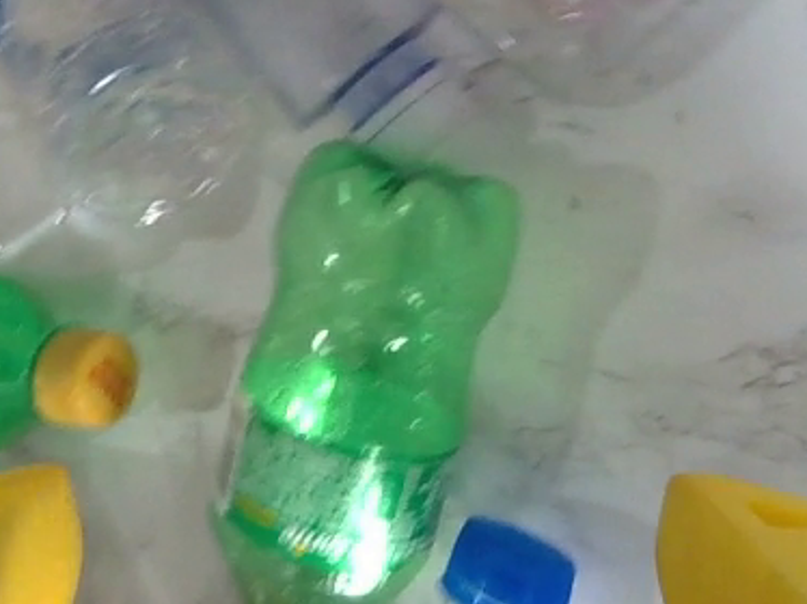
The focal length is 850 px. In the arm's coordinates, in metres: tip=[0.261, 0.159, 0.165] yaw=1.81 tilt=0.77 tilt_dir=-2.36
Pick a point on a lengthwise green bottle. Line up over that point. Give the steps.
Lengthwise green bottle: at (357, 374)
Spot straight below the gripper: (628, 432)
Gap right in the picture ≈ -0.052 m
Gap up in the picture ≈ 0.016 m
Picture right, in the arm's axes = (cos(yaw), sin(yaw)) = (cos(1.81), sin(1.81)) = (-0.237, 0.972)
Picture up, in the arm's axes = (-sin(yaw), cos(yaw)) = (-0.972, -0.237)
Move = gap right · picture right + gap up · picture up = -0.052 · (-0.237, 0.972) + 0.016 · (-0.972, -0.237) = (-0.003, -0.054) m
Goal = tip + move = (0.261, 0.159) + (-0.003, -0.054) = (0.258, 0.105) m
Length of the move = √((-0.003)² + (-0.054)²) = 0.054 m
Already lined up (within 0.02 m)? 0.054 ≥ 0.02, so no
